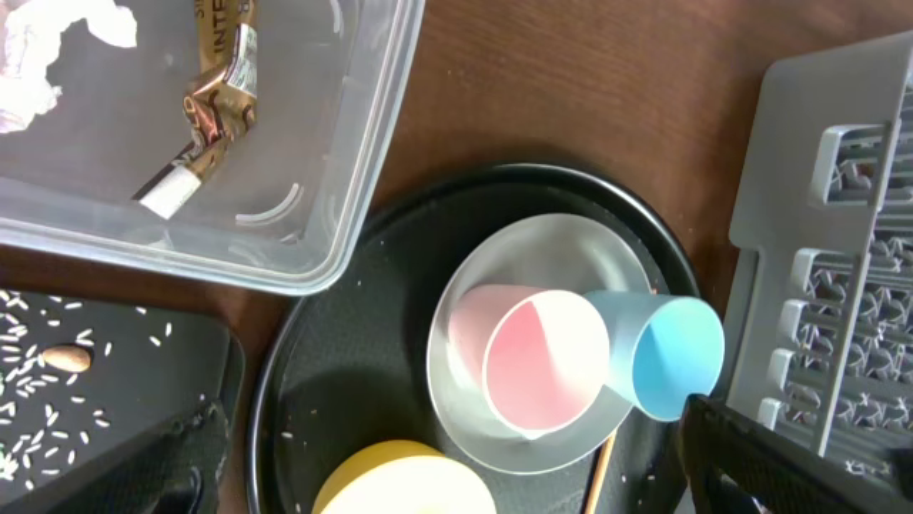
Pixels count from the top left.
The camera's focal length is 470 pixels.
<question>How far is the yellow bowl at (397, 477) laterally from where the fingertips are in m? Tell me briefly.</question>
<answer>It's 0.034 m to the left.</answer>
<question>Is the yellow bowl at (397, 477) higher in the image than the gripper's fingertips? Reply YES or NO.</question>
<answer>NO.</answer>
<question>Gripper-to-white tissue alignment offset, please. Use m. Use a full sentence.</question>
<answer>The offset is 0.173 m to the left and 0.072 m up.</answer>
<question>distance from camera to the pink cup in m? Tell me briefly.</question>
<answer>Roughly 0.256 m.</answer>
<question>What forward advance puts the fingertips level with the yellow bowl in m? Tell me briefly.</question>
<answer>Looks like 0.111 m.</answer>
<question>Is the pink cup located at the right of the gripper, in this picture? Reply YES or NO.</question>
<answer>YES</answer>
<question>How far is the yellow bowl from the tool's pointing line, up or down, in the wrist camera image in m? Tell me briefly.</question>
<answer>A correction of 0.157 m down.</answer>
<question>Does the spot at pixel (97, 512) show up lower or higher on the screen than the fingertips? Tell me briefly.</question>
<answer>The spot at pixel (97, 512) is lower in the shot.</answer>
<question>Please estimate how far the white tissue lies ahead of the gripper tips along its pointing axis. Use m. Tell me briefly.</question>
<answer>0.141 m from the fingertips.</answer>
